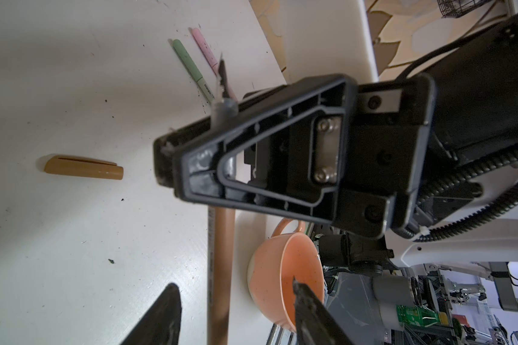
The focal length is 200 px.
Q: Should a hand pushing the pink pen at (195,32) toward the gripper rest on its right side, camera's view?
[A] yes
[B] no
A: [B]
Q: With only the camera's flash lighting them and equally reflective surfaces, which should I tell someone will look dimmer, the green pen at (183,55) or the tan-brown pen at (224,106)?
[A] the green pen
[B] the tan-brown pen
A: [A]
Q: If the arm drove the camera straight at either of the pink pen at (195,32) or the tan-brown pen at (224,106) at the same speed, which would leave more time to stop before impact?
[A] the pink pen
[B] the tan-brown pen
A: [A]
